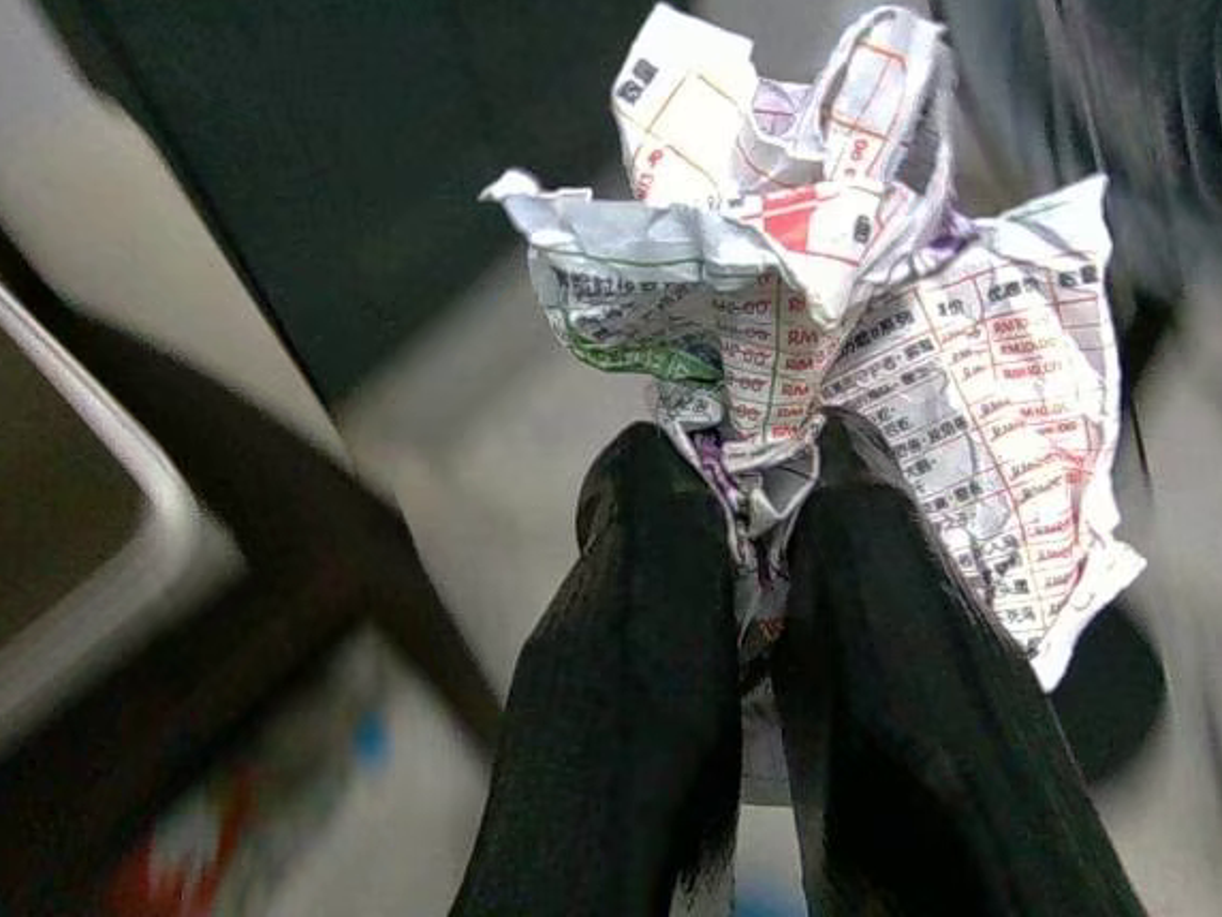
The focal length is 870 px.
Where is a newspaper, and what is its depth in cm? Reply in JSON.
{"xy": [789, 270], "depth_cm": 7.0}
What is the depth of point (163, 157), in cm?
76.4
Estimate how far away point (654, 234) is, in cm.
7.1
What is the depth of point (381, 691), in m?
0.826
